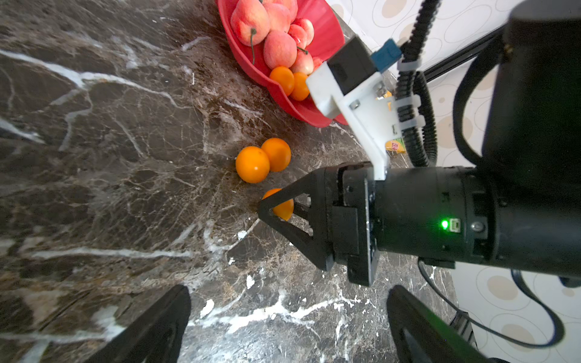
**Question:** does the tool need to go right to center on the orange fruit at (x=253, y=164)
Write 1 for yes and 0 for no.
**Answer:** 0

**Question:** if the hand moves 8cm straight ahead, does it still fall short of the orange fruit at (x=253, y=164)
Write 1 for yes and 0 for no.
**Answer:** 1

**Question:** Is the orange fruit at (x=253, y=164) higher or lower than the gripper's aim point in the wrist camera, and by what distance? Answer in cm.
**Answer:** up by 1.8

